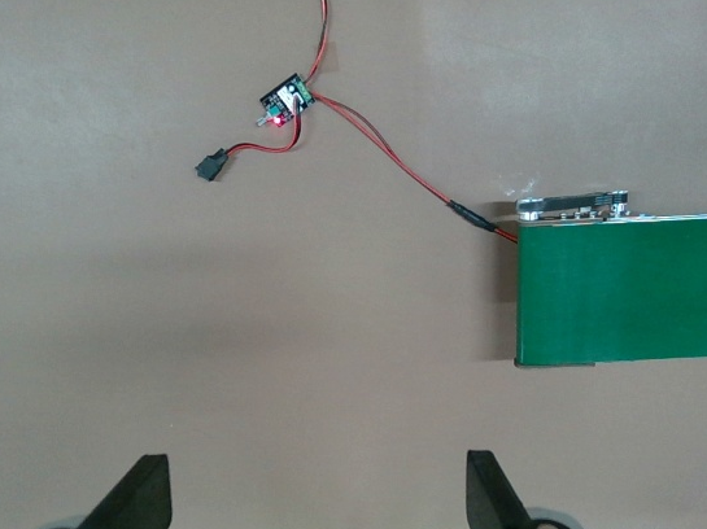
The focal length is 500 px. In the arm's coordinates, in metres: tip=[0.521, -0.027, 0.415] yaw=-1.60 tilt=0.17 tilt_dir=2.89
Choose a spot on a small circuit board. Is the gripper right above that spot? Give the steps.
Small circuit board: pixel (289, 96)
Where the gripper would land: (357, 236)
Offset right in the image ≈ -0.068 m
Offset up in the image ≈ 0.153 m
Image right, in the arm's axes = (cos(yaw), sin(yaw)) = (cos(-1.60), sin(-1.60)) = (-0.029, -1.000)
Image up, in the arm's axes = (-sin(yaw), cos(yaw)) = (1.000, -0.029)
Move = offset right · image right + offset up · image up = -0.068 · (-0.029, -1.000) + 0.153 · (1.000, -0.029) = (0.155, 0.064) m
Target = tip + move = (0.521, -0.027) + (0.155, 0.064) = (0.676, 0.037) m
Distance to move = √(0.155² + 0.064²) = 0.168 m
Lined up (within 0.02 m)? 0.168 ≥ 0.02, so no
